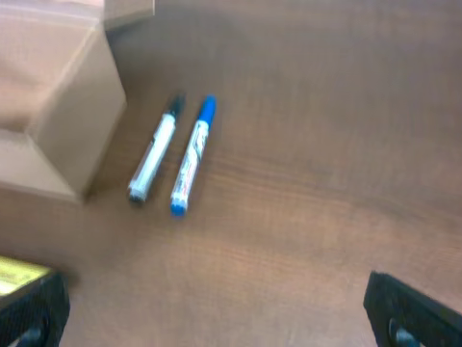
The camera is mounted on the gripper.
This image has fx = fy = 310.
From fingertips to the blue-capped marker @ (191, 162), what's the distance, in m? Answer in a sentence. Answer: The Euclidean distance from the gripper fingertips to the blue-capped marker @ (191, 162) is 0.219 m.
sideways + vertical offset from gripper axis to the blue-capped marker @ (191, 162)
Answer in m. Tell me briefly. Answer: Shift 0.029 m left and 0.048 m down.
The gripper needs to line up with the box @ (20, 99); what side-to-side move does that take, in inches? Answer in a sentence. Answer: Compared with the fingertips, the box @ (20, 99) sits off to the side by 9.2 in left.
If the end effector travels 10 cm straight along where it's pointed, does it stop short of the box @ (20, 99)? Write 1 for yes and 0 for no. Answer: 1
